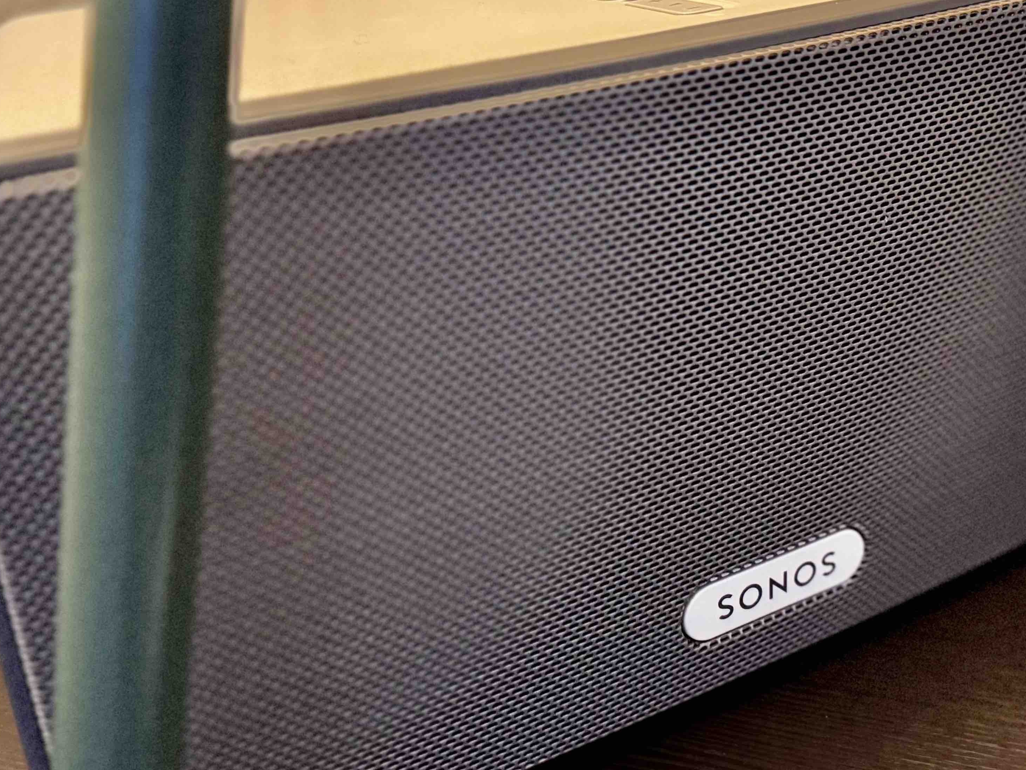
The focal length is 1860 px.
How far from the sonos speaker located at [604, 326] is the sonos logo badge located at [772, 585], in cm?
Close to 7.6 centimeters.
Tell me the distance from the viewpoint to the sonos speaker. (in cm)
Roughly 33.7 centimeters from the viewpoint.
